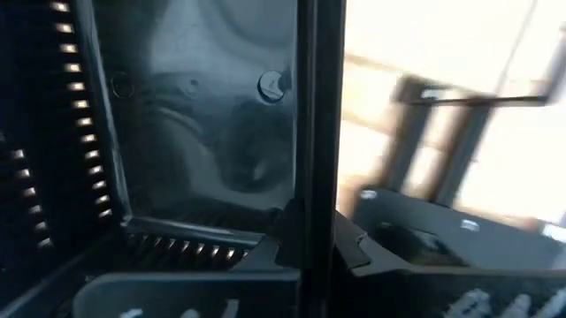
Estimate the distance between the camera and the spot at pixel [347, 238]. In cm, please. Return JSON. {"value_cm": 7.4}
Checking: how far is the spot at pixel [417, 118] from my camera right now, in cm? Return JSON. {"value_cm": 30.3}
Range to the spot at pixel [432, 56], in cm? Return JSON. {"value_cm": 29.1}
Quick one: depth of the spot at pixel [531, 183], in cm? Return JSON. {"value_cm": 30.3}
